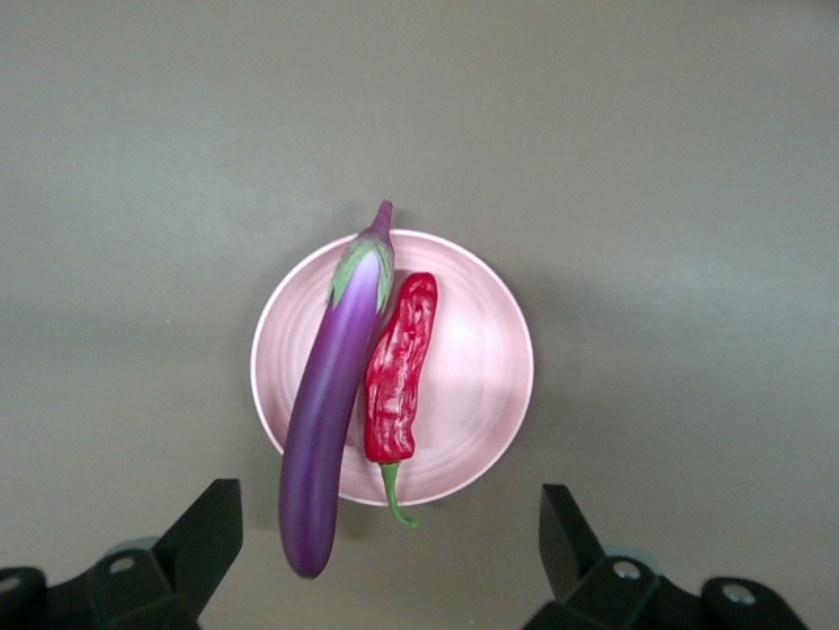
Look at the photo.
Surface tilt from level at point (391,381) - 3 degrees
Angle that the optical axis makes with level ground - 83 degrees
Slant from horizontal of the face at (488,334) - 24 degrees
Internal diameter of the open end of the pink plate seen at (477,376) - 0.19 metres
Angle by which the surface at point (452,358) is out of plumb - 87 degrees
